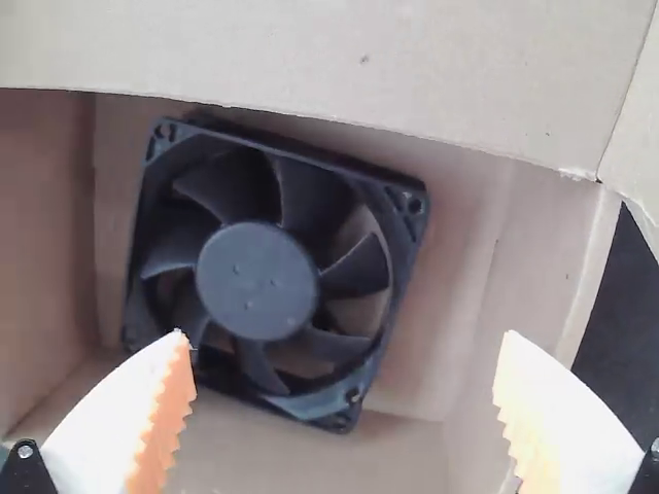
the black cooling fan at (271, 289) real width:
97 millimetres.
